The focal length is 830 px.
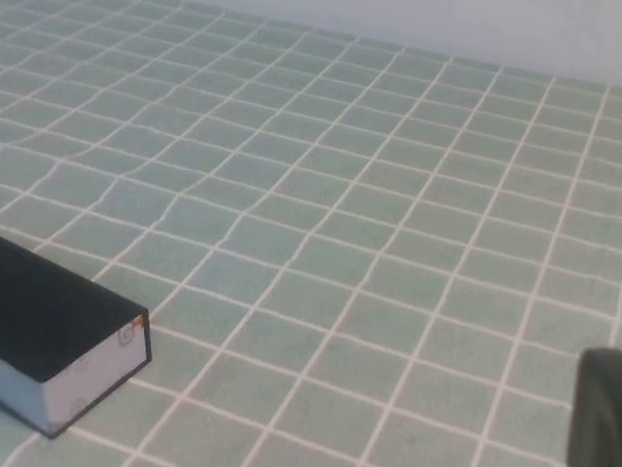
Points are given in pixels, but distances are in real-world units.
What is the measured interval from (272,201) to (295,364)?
0.596 feet

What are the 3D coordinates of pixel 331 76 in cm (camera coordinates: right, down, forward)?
(2.0, -15.4, 82.2)

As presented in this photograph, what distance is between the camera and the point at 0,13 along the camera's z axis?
0.933m

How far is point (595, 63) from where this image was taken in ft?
2.653

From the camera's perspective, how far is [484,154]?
0.694 meters

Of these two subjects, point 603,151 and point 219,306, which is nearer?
point 219,306

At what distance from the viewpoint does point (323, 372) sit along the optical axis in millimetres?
465

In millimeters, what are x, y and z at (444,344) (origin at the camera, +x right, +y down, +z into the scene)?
(79, 65, 488)

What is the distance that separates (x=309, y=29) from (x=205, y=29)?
0.370 ft

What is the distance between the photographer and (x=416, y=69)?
33.11 inches

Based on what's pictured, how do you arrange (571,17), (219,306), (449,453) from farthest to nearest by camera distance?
(571,17) → (219,306) → (449,453)

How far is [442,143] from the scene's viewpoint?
70.8 cm

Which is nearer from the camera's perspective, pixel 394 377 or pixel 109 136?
pixel 394 377

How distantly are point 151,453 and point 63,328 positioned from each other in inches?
3.03

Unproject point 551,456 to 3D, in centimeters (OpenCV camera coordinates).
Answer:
(12.1, 11.3, 41.7)

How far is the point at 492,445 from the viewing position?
0.422 metres

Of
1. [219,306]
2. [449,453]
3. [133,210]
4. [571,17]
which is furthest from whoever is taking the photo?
[571,17]

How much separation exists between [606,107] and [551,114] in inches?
2.25

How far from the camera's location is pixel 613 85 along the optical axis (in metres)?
0.811

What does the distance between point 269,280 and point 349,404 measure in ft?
0.398

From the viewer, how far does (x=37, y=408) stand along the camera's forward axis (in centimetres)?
40.9

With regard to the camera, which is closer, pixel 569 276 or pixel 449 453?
pixel 449 453

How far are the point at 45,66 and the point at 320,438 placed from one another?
541 mm
